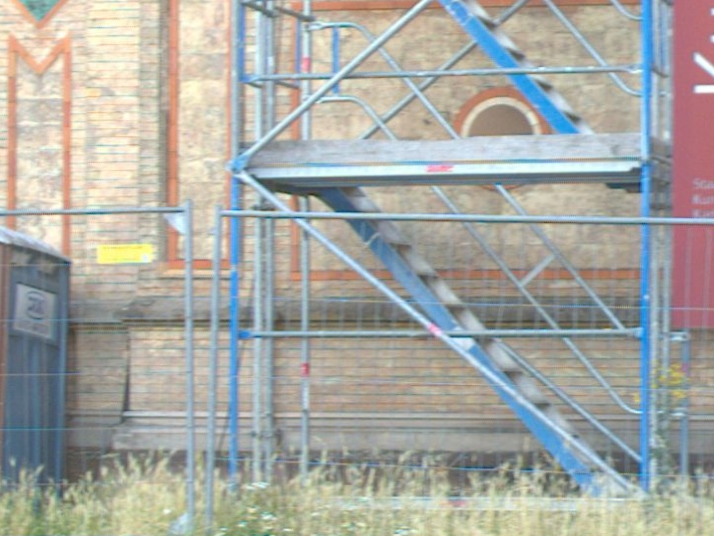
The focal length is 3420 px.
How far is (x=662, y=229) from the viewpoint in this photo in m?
22.2

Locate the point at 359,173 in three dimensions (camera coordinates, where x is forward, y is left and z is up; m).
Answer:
(20.49, -0.02, 0.56)

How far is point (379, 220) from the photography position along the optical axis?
60.7 ft

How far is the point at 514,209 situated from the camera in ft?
73.6

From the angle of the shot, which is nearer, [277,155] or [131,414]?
[277,155]

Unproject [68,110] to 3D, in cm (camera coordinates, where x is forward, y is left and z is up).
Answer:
(2426, 204, 110)

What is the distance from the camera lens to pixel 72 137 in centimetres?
2423

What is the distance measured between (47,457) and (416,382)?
2.50 metres

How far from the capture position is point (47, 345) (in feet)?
74.9

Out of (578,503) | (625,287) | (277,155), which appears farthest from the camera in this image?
(625,287)

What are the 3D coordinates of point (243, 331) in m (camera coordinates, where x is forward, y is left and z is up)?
(18.70, 0.62, -0.34)

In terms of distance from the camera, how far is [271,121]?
22.8 m

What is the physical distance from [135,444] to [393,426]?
216cm

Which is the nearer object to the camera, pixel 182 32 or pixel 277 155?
pixel 277 155

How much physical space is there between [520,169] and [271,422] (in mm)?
3312

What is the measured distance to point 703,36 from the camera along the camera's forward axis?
69.2 feet

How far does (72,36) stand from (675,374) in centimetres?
629

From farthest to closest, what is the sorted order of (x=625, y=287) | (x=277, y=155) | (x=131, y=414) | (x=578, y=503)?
(x=131, y=414) > (x=625, y=287) > (x=277, y=155) > (x=578, y=503)

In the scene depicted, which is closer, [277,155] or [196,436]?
[277,155]

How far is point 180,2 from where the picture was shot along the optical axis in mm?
22972

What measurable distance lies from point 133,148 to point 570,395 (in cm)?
390

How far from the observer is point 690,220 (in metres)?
22.0

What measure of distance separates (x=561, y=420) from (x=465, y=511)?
257 cm
